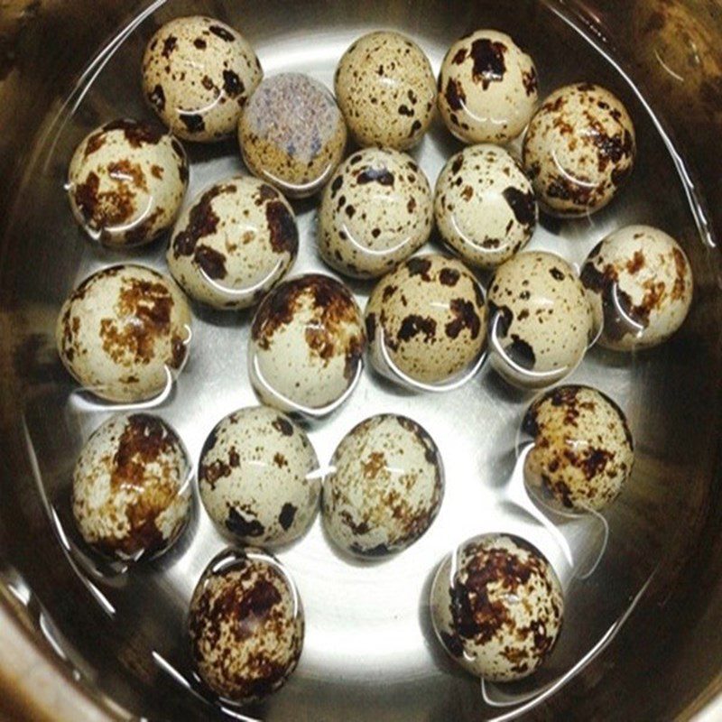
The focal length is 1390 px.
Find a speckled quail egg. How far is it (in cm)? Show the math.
Position in the image: (245, 624)
Endpoints: (244, 702), (245, 549)
Apparent size = sqrt((245 - 244)^2 + (702 - 549)^2) = 153 px
True size: about 3.1 cm
Distance = focal length * true size / apparent size = 1390 * 3.1 / 153 = 28.2 cm
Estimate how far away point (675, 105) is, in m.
0.323
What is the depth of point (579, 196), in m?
0.312
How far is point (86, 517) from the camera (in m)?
0.285
